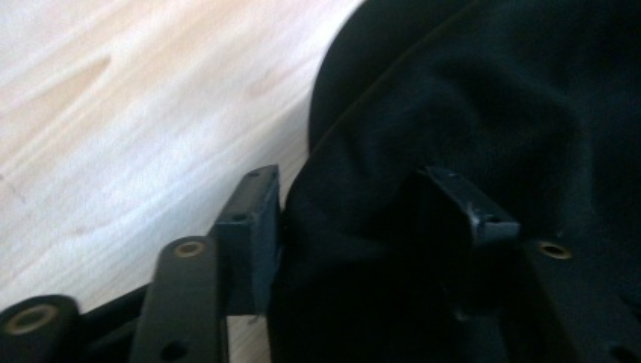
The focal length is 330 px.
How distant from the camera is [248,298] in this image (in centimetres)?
8.1

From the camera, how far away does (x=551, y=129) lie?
12.3 cm

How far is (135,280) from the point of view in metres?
0.132

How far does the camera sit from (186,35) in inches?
5.91

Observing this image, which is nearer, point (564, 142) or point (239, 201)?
point (239, 201)

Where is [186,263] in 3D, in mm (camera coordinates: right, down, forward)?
(-27, 17, 67)

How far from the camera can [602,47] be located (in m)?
0.141

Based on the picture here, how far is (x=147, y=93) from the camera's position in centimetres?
14.4

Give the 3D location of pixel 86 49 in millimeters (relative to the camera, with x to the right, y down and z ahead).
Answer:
(-104, -59, 144)

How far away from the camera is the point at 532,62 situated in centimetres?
13.5

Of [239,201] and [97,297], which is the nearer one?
[239,201]

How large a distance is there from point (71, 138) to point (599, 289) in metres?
0.179

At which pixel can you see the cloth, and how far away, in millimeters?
(454, 114), 126 millimeters

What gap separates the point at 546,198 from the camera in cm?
12.0

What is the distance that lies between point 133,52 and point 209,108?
43 mm

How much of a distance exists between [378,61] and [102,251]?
0.145 m

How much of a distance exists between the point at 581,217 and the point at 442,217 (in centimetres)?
7.6

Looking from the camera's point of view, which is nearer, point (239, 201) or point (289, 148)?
point (239, 201)
